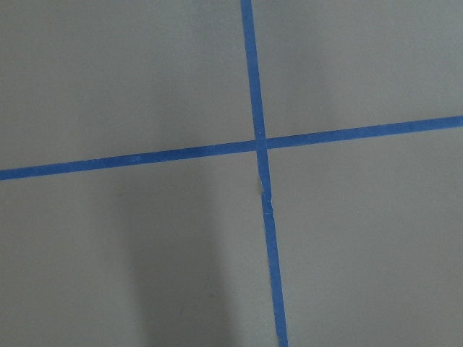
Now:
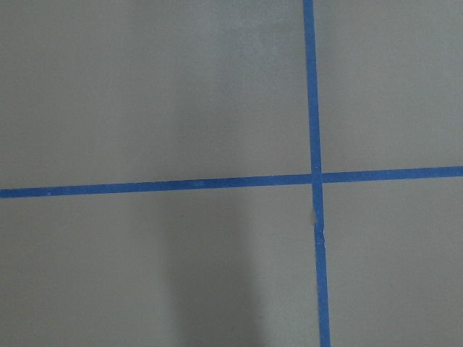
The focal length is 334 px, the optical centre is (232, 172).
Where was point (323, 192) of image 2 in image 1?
[269, 159]
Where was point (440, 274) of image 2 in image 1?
[394, 236]
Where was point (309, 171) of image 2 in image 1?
[253, 137]
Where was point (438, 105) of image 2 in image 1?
[384, 57]
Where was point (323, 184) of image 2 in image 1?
[268, 150]
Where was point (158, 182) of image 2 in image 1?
[92, 160]
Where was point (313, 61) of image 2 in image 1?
[250, 17]
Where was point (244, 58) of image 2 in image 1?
[175, 18]
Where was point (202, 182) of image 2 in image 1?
[139, 157]
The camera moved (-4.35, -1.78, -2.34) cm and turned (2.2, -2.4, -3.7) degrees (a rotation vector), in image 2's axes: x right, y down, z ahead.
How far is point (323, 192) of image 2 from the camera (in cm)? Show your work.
In image 1: (269, 159)
Lens distortion: small
Corrected for the turn = (269, 159) rotated by (-2.2, 2.4, 3.7) degrees = (284, 175)
Shift in x = 284 - 323 = -39 px
Pixels from centre = 284 - 232 = 52 px
Depth = (focal length * move right - pixels from centre * move ahead) / shift = (334 * (-4.35) - 52 * (-2.34)) / (-39) = (-1452.9 - (-121.68)) / (-39) = -1331.22 / (-39) = 34.1 cm
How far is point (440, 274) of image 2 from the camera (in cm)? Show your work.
In image 1: (394, 236)
Lens distortion: small
Corrected for the turn = (394, 236) rotated by (-2.2, 2.4, 3.7) degrees = (408, 262)
Shift in x = 408 - 440 = -32 px
Pixels from centre = 408 - 232 = 176 px
Depth = (focal length * move right - pixels from centre * move ahead) / shift = (334 * (-4.35) - 176 * (-2.34)) / (-32) = (-1452.9 - (-411.84)) / (-32) = -1041.06 / (-32) = 32.5 cm
